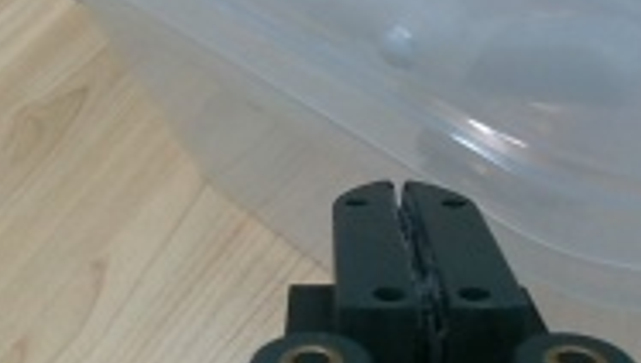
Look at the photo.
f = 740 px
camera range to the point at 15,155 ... 10.5 inches
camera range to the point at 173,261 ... 8.9 inches
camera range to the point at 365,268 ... 3.7 inches
